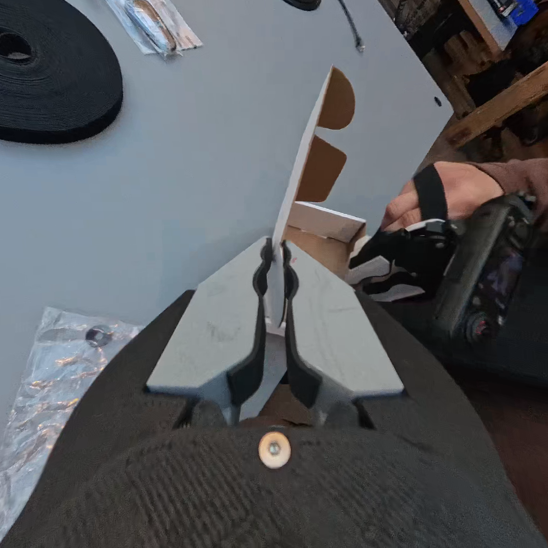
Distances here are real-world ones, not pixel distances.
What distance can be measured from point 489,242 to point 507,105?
3.03 metres

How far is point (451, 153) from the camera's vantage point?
2.49 m

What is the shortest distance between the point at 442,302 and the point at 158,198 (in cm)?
30.1

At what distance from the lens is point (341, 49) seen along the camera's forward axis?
59.0 cm

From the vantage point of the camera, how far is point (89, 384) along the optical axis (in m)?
0.24

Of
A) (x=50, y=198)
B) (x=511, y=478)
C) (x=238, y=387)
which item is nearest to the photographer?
(x=238, y=387)

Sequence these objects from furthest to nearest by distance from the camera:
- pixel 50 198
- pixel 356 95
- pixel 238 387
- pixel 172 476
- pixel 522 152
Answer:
pixel 522 152 > pixel 356 95 > pixel 50 198 > pixel 238 387 > pixel 172 476

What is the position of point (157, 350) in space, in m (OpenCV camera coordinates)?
(-0.032, 0.021, 0.075)

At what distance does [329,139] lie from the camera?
483 millimetres

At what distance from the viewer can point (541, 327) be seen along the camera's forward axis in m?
0.24

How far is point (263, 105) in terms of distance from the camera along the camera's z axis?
16.81 inches

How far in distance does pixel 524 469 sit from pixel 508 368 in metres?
0.07

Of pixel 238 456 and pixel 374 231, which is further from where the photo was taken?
pixel 374 231

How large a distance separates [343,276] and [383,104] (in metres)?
0.54

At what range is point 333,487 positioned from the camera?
46 mm

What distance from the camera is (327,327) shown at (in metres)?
0.08

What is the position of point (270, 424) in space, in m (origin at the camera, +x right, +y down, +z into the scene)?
(-0.004, 0.178, 0.321)

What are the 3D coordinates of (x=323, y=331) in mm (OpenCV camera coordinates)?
(15, 17, 80)

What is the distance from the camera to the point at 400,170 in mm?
579

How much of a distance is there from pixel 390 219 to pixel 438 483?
24.0 cm

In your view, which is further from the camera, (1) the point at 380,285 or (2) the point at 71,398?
(1) the point at 380,285

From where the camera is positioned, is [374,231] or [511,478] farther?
[374,231]

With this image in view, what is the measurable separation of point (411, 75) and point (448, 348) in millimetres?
895
